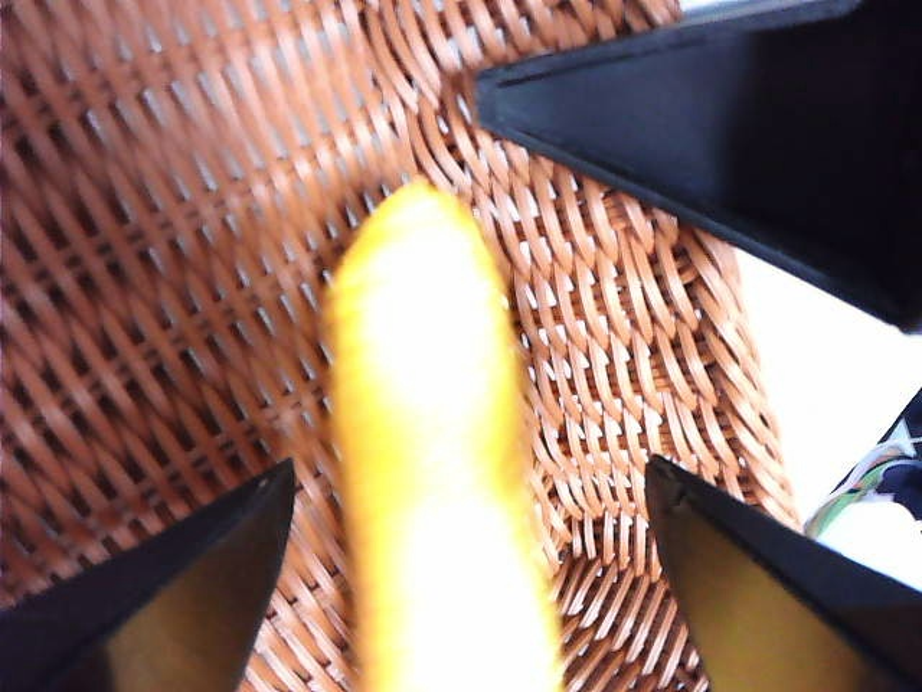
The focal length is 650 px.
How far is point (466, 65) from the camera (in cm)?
13.9
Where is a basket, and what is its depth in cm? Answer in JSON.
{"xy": [203, 147], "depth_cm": 12.0}
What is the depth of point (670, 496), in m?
0.10
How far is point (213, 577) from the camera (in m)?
0.08
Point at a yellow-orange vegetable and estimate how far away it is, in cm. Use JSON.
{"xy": [455, 613], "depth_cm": 12.4}
